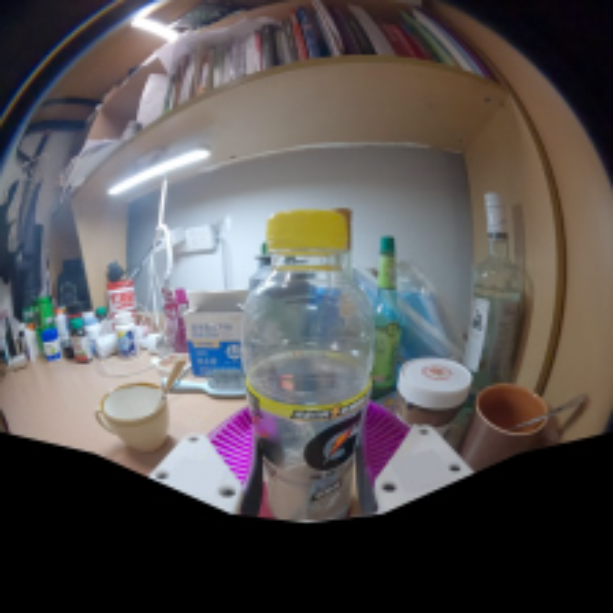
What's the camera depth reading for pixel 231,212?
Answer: Looks like 63.5 centimeters.
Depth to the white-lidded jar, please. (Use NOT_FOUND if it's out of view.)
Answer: Looks like 19.1 centimeters.
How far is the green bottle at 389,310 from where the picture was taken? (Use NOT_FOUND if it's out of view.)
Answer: Approximately 33.2 centimeters.
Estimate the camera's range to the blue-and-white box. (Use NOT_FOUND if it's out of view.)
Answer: 41.7 centimeters from the camera.
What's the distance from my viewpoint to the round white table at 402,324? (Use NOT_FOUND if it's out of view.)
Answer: NOT_FOUND
